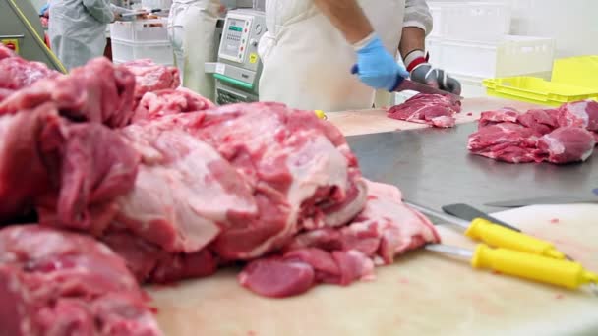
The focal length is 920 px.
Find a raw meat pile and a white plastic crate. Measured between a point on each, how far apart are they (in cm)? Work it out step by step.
Raw meat pile: pixel (538, 134), depth ≈ 303.3 cm
White plastic crate: pixel (494, 56), depth ≈ 408.3 cm
Gap in the image plane ≈ 39.2 cm
Depth gap = 408.3 − 303.3 = 105.0 cm
Total distance = √(gap in the image plane² + depth gap²) = √(39.2² + 105.0²) = 112.1 cm
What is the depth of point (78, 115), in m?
2.025
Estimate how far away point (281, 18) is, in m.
3.583
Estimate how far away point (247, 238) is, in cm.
216.3
